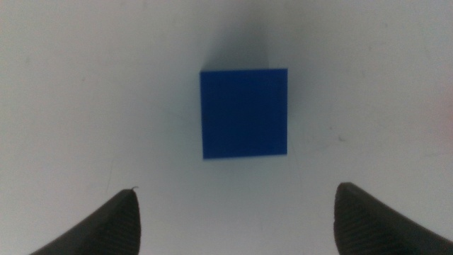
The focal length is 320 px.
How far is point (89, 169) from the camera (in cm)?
23.2
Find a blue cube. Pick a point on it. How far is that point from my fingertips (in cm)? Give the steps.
Where the fingertips would meet: pixel (236, 211), depth ≈ 11.9 cm
Blue cube: pixel (244, 114), depth ≈ 18.8 cm
Forward = object depth − fingertip depth = 18.8 − 11.9 = 6.9 cm
Right of the fingertips ≈ 0.7 cm
Down from the fingertips ≈ -3.9 cm
Total distance = √(forward² + right² + down²) = √(6.9² + 0.7² + (-3.9)²) = 8.0 cm
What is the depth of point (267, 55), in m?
0.228
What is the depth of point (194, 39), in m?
0.220
